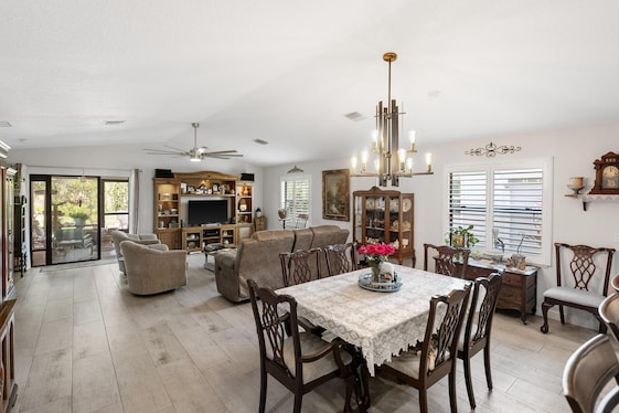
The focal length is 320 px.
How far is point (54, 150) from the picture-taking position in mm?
6772

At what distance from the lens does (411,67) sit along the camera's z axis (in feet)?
9.47

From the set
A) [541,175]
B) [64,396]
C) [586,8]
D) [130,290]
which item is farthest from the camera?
[130,290]

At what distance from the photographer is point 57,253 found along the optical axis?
22.7 feet

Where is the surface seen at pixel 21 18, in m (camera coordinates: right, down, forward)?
(-1.40, -0.92, 1.53)

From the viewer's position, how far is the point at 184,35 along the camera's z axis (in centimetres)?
201

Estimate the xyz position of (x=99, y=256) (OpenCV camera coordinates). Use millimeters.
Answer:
(-4776, 1137, 7344)

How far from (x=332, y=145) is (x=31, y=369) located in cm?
508

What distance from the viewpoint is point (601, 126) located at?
12.0ft

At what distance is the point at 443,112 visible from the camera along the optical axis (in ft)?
12.9

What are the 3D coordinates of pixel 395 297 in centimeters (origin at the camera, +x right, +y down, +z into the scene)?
(69, 72, 262)

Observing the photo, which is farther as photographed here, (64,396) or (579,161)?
(579,161)

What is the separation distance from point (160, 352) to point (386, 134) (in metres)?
3.00

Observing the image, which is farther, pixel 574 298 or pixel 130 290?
pixel 130 290

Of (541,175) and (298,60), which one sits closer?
(298,60)

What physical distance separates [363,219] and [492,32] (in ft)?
12.7

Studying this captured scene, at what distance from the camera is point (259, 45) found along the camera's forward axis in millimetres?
2358

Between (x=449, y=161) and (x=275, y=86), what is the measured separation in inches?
118

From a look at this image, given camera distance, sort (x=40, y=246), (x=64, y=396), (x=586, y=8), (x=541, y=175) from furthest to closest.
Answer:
(x=40, y=246)
(x=541, y=175)
(x=64, y=396)
(x=586, y=8)

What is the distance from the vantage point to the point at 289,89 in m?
3.70

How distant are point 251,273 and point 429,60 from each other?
3346mm

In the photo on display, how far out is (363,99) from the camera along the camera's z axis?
12.7 feet

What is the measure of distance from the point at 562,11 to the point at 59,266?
8.58 metres
